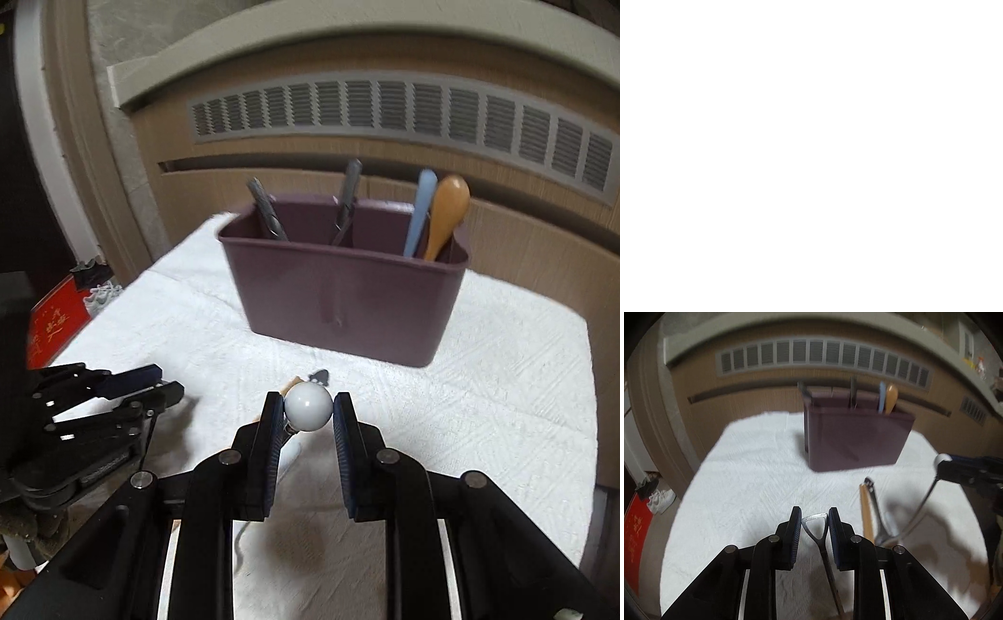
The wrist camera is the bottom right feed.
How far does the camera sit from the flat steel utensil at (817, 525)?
It's roughly 6.8 inches from the lens.
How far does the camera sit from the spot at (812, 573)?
It's roughly 5.1 inches from the lens.
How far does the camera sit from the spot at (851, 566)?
It's roughly 2.8 inches from the lens.
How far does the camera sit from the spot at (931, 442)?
It's roughly 15.9 inches from the lens.
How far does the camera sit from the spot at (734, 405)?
It's roughly 13.0 inches from the lens.
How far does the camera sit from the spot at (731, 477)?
It's roughly 8.7 inches from the lens.
